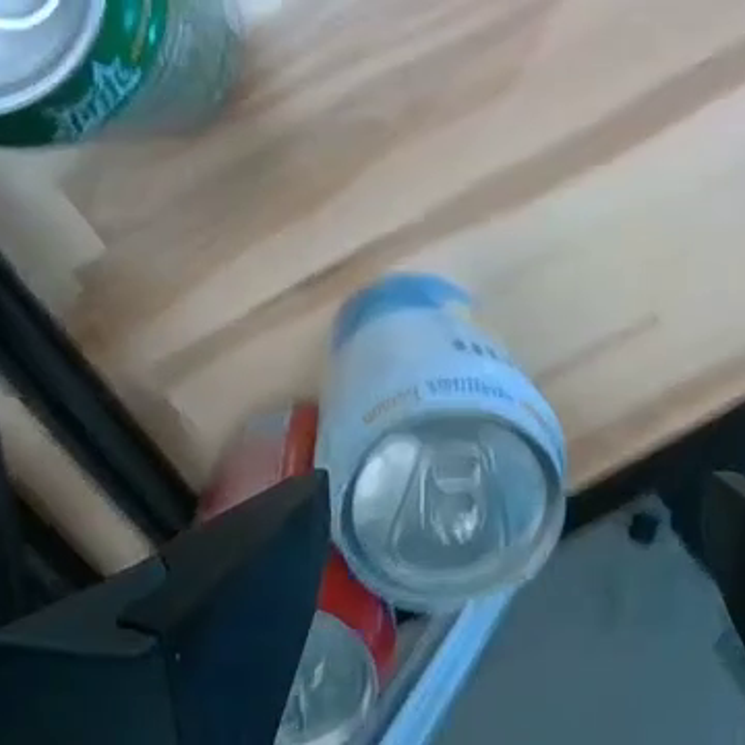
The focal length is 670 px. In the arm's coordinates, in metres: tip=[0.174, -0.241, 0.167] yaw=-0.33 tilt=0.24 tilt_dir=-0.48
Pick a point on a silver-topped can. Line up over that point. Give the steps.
Silver-topped can: pixel (439, 431)
Going straight down, the gripper lands at: (450, 390)
Offset right in the image ≈ -0.004 m
Offset up in the image ≈ -0.007 m
Image right, in the arm's axes = (cos(yaw), sin(yaw)) = (cos(-0.33), sin(-0.33)) = (0.946, -0.324)
Image up, in the arm's axes = (-sin(yaw), cos(yaw)) = (0.324, 0.946)
Move = offset right × image right + offset up × image up = -0.004 × (0.946, -0.324) + (-0.007) × (0.324, 0.946) = (-0.006, -0.005) m
Target = tip + move = (0.174, -0.241) + (-0.006, -0.005) = (0.168, -0.246) m
Distance to move = √((-0.006)² + (-0.005)²) = 0.008 m
Lined up already (within 0.02 m)? 0.008 < 0.02, so yes
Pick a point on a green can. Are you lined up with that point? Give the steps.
Green can: pixel (21, 73)
Going straight down, the gripper lands at: (450, 390)
Offset right in the image ≈ -0.074 m
Offset up in the image ≈ 0.065 m
Image right, in the arm's axes = (cos(yaw), sin(yaw)) = (cos(-0.33), sin(-0.33)) = (0.946, -0.324)
Image up, in the arm's axes = (-sin(yaw), cos(yaw)) = (0.324, 0.946)
Move = offset right × image right + offset up × image up = -0.074 × (0.946, -0.324) + 0.065 × (0.324, 0.946) = (-0.049, 0.085) m
Target = tip + move = (0.174, -0.241) + (-0.049, 0.085) = (0.125, -0.156) m
Distance to move = √((-0.049)² + 0.085²) = 0.098 m
Lined up (within 0.02 m)? 0.098 ≥ 0.02, so no
